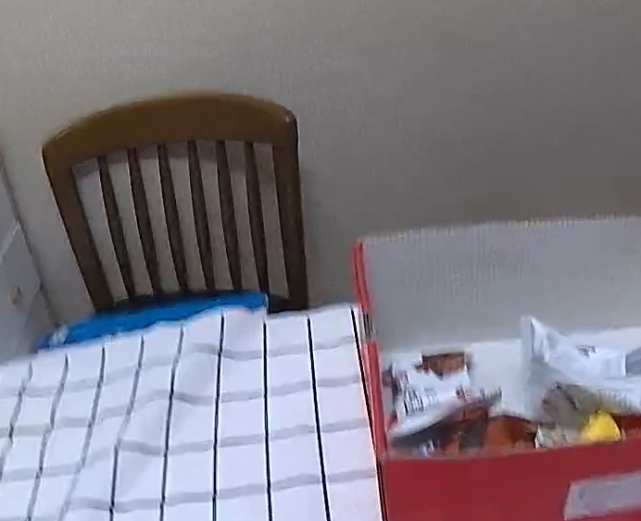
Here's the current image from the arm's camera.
distance from the point at (21,85) to the wooden chair at (181,193) is roughly thirty-five centimetres
The z-distance from the camera to the red box at (606,496) is thirty-four centimetres.
The checked tablecloth at (118,461) sits forty-seven centimetres from the camera.
Ranking the point at (303,134) and the point at (117,495) by depth, the farther comes out as the point at (303,134).
The depth of the point at (623,369) is forty centimetres.
As for the point at (21,85) and the point at (423,304), the farther away is the point at (21,85).
The wooden chair at (181,193) sits one hundred twenty-one centimetres from the camera.
